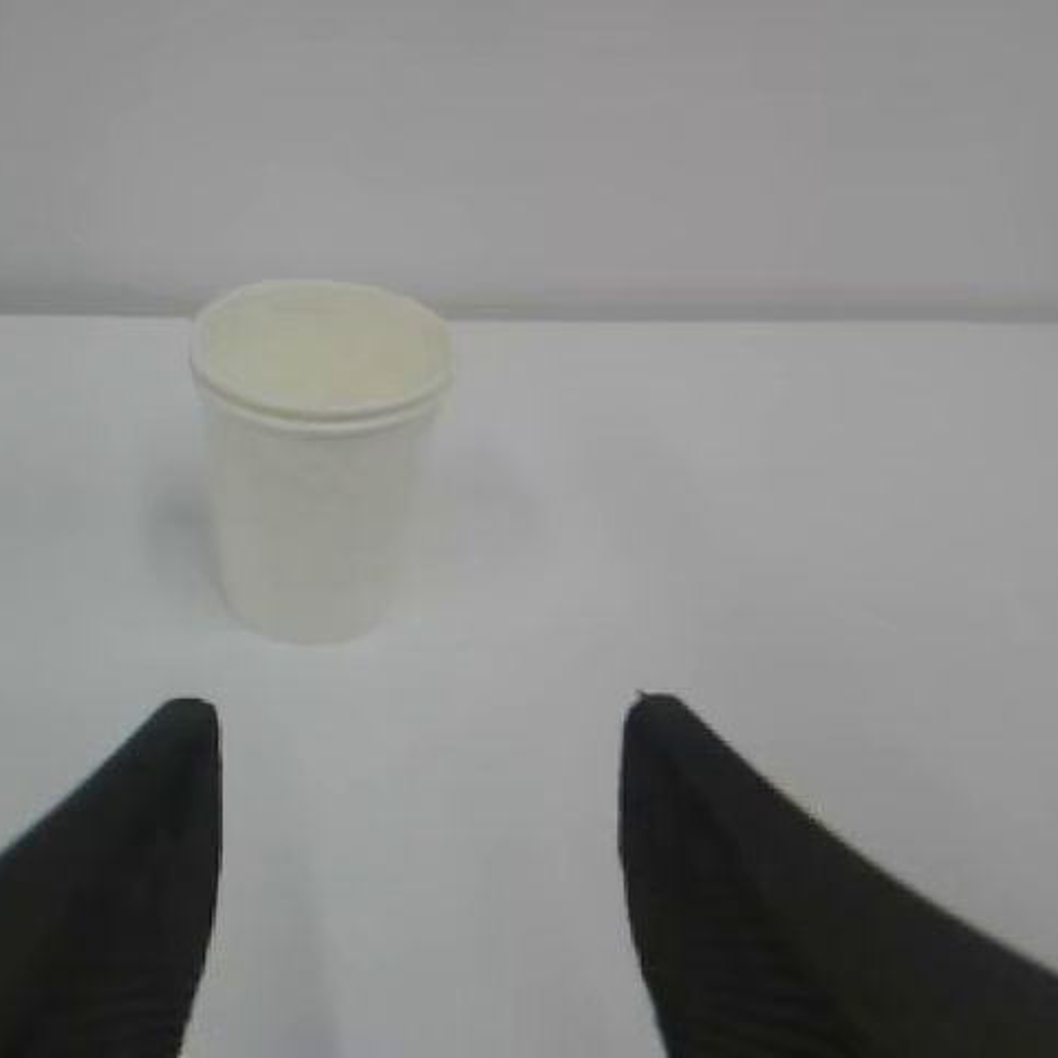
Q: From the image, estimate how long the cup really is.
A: 10.3 cm
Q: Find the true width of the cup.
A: 5.5 cm
